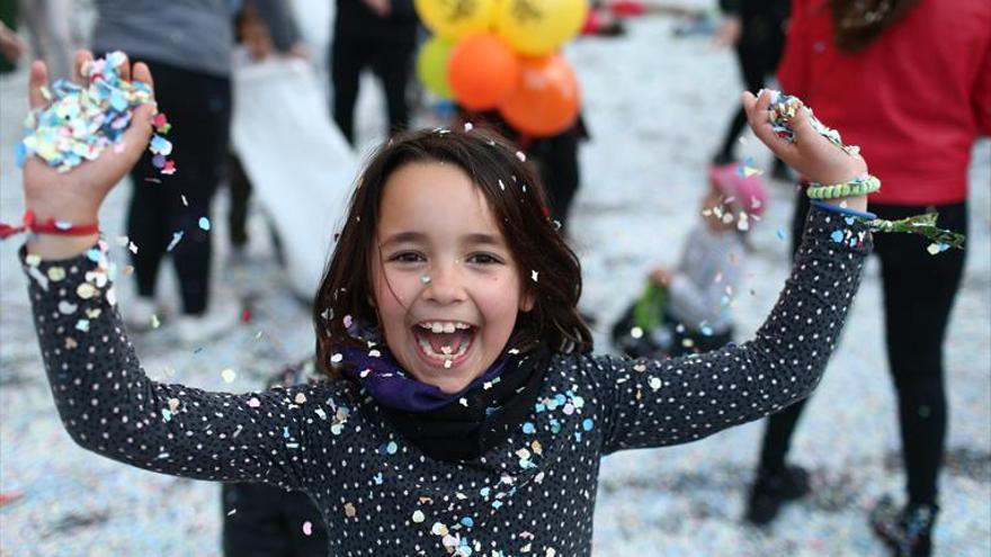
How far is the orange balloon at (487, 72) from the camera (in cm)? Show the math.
Edges: (483, 32), (483, 111)
Real span: about 23.8 cm
Span in the image = 111 - 32 = 79 px
Focal length: about 1020 px
Depth = focal length * real span / span in the image = 1020 * 23.8 / 79 = 307.3 cm
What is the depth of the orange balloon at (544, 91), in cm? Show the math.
Edges: (498, 107), (580, 107)
Real span: about 25.4 cm
Span in the image = 580 - 498 = 82 px
Depth = focal length * real span / span in the image = 1020 * 25.4 / 82 = 316.0 cm
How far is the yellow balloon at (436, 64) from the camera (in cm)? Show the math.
Edges: (436, 36), (436, 95)
Real span: about 19.5 cm
Span in the image = 95 - 36 = 59 px
Depth = focal length * real span / span in the image = 1020 * 19.5 / 59 = 337.1 cm
